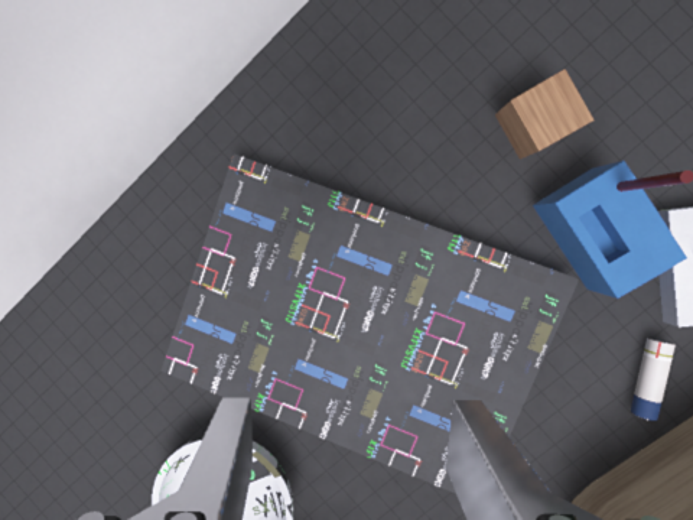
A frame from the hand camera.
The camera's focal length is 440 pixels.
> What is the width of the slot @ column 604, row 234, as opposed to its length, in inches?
roughly 0.5 inches
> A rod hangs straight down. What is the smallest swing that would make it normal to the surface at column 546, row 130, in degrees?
roughly 0 degrees
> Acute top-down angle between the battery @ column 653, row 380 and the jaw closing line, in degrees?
roughly 82 degrees
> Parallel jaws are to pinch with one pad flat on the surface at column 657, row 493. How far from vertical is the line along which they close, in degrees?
roughly 90 degrees
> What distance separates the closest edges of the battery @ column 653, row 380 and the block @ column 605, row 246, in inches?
roughly 1.8 inches
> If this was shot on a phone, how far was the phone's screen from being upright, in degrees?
roughly 85 degrees
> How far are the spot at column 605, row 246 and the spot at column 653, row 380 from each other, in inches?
roughly 3.7 inches
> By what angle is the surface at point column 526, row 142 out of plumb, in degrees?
roughly 1 degree
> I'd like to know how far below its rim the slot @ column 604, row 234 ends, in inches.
roughly 0.5 inches
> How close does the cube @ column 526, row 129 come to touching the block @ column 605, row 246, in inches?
roughly 1.1 inches
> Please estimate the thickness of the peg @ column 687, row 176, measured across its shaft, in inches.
roughly 0.2 inches
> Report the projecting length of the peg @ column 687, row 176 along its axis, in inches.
roughly 2.0 inches
